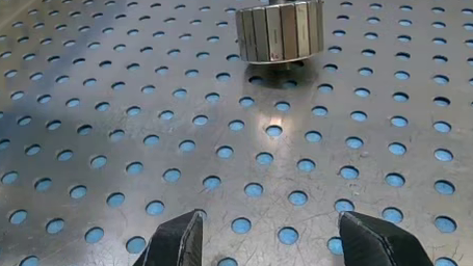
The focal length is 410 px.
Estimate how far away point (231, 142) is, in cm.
15.5
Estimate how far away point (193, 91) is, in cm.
17.8
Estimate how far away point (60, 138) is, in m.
0.16
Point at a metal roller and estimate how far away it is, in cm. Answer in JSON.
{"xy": [280, 32], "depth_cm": 16.1}
